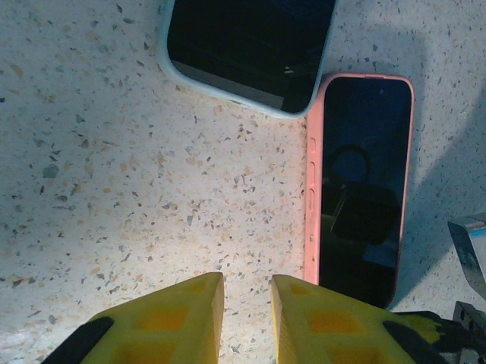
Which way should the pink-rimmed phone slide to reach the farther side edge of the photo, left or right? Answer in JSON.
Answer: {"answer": "left"}
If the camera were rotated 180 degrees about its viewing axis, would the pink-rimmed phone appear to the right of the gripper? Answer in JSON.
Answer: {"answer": "no"}
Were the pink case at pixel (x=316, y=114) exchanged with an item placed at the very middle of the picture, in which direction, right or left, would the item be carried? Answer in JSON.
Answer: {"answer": "right"}
